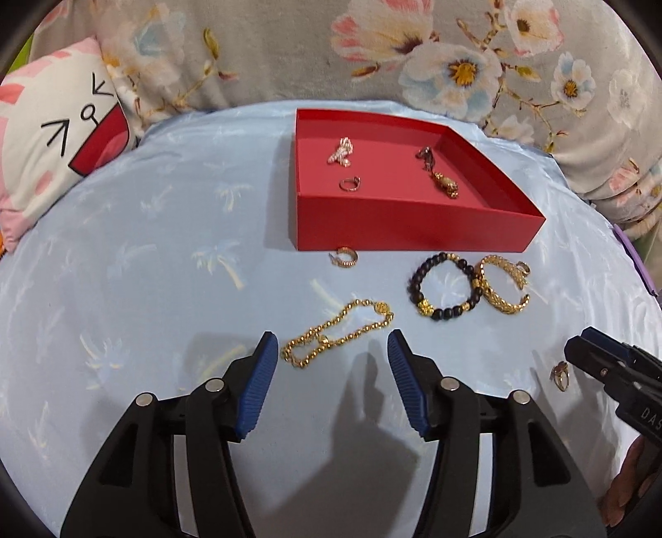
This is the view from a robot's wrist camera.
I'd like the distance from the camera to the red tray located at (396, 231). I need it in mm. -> Roughly 180 mm.
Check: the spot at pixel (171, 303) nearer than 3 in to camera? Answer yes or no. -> no
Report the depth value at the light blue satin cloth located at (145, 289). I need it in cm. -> It's about 14.5 cm away.
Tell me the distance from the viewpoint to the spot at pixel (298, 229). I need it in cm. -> I'd estimate 17.0 cm.
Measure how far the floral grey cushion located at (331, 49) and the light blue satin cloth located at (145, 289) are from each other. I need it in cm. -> Around 45.9 cm, point to point.
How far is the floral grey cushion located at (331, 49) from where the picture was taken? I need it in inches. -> The floral grey cushion located at (331, 49) sits about 12.8 in away.
